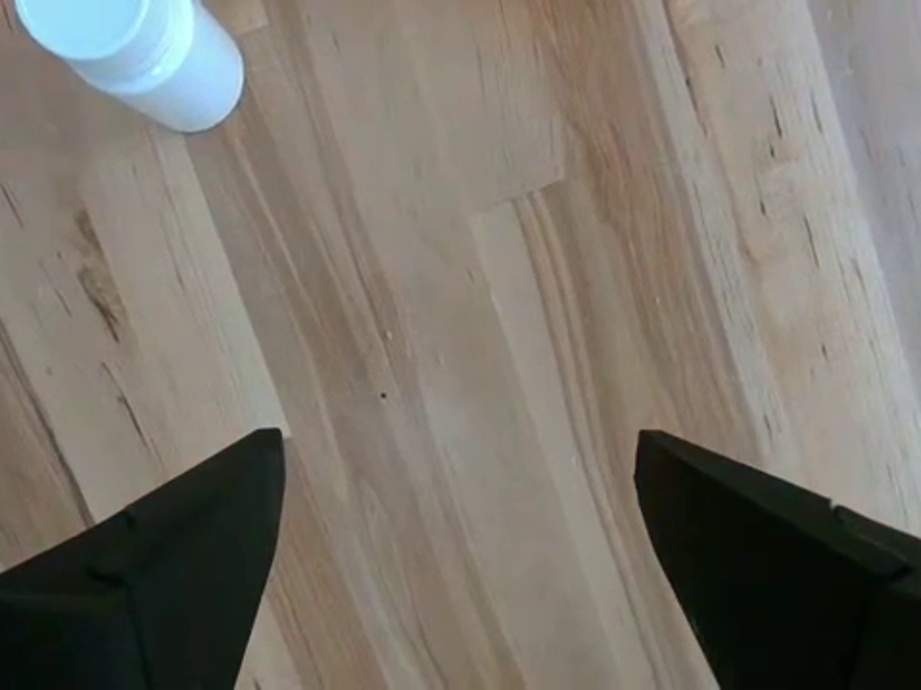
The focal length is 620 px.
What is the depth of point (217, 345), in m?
0.234
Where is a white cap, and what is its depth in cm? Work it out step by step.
Position in the image: (106, 35)
Endpoints: (35, 40), (167, 40)
Size in the image = 167 - 35 = 132 px
Real size: about 3.2 cm
Distance from the camera = focal length * real size / size in the image = 620 * 3.2 / 132 = 15.0 cm
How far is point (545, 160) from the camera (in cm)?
22.1
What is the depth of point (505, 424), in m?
0.232
